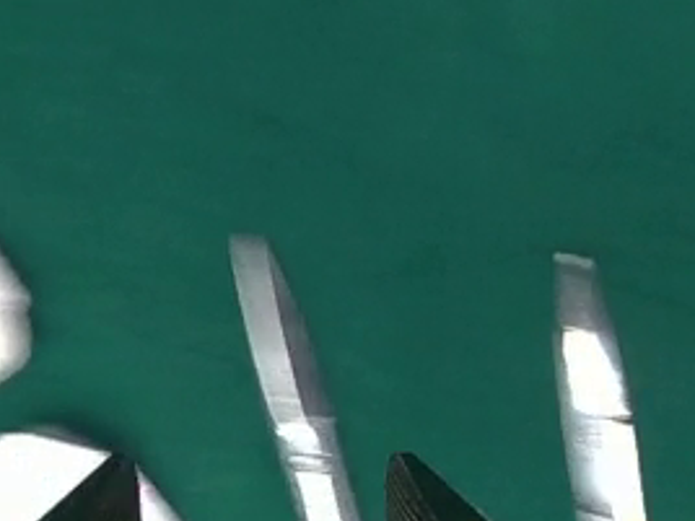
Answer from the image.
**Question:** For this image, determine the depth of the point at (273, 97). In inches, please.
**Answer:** 9.8

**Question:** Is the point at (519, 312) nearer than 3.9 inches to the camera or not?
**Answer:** no

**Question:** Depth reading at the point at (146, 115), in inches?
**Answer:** 10.0

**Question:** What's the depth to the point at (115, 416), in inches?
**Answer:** 10.4

